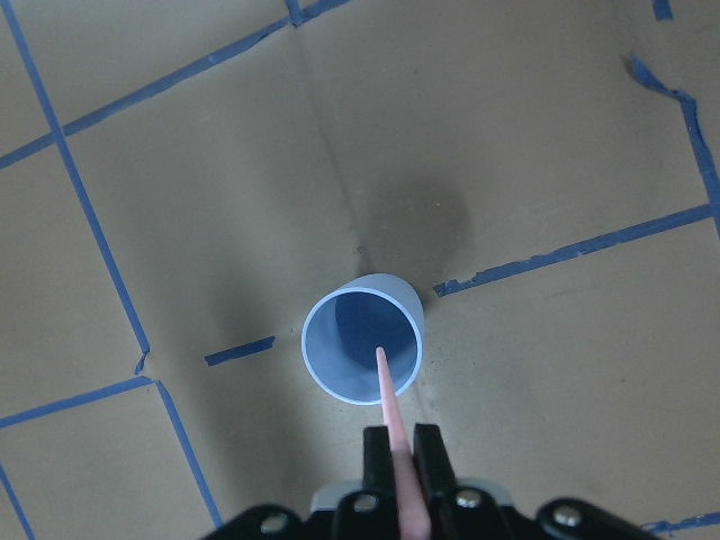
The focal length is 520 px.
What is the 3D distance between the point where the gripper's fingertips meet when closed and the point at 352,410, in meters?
0.309

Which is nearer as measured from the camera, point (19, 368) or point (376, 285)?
point (376, 285)

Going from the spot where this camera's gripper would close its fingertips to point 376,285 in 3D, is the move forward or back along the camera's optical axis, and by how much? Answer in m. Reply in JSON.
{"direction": "forward", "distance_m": 0.182}

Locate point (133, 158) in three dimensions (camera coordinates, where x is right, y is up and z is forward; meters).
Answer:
(-0.206, 0.096, 0.459)

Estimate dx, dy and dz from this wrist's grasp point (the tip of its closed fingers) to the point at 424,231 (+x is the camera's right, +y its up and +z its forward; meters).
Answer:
(0.036, 0.088, 0.256)

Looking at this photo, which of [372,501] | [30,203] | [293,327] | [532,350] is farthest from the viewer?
[30,203]

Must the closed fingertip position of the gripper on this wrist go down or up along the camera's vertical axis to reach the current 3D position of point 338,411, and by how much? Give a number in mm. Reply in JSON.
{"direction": "down", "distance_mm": 69}

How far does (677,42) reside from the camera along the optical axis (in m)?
0.353

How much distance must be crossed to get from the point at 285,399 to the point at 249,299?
0.097 metres

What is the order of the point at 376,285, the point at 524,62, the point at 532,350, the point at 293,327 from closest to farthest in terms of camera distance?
the point at 376,285
the point at 524,62
the point at 532,350
the point at 293,327

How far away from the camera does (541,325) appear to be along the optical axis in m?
0.409

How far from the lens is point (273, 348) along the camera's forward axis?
1.527 ft

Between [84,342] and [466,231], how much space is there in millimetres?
383

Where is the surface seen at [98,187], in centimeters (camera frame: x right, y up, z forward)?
(-24.4, 7.2, 47.2)

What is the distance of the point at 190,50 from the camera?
428 mm

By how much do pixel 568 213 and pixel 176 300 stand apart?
0.346 metres

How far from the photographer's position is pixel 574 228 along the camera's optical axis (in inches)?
15.38

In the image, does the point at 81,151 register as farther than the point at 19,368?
No

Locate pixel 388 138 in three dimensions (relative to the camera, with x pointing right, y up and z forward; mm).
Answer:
(17, 100, 407)

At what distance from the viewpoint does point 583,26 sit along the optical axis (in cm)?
36.3

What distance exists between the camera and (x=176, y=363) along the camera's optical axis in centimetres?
49.1

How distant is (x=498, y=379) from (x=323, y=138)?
24.2 centimetres

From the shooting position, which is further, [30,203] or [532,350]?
[30,203]

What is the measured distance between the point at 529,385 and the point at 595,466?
0.086 metres

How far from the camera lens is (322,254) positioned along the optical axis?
0.438 m

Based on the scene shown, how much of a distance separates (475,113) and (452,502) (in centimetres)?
32.9

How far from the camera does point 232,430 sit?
0.492 meters
